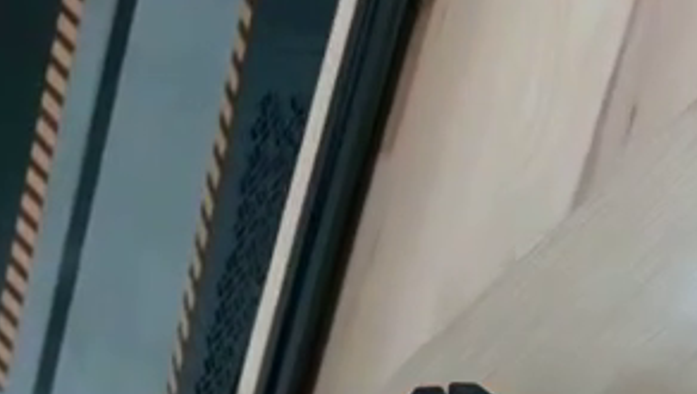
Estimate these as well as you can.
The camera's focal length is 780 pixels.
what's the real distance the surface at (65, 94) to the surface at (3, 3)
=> 0.36 m.
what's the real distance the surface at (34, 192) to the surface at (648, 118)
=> 1.74 m.
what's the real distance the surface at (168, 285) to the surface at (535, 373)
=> 1.45 m.
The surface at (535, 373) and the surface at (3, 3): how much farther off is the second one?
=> 1.82 m.
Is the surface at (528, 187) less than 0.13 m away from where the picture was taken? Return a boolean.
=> False
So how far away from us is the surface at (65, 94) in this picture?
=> 1.78 m.
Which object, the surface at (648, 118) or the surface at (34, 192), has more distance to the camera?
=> The surface at (34, 192).
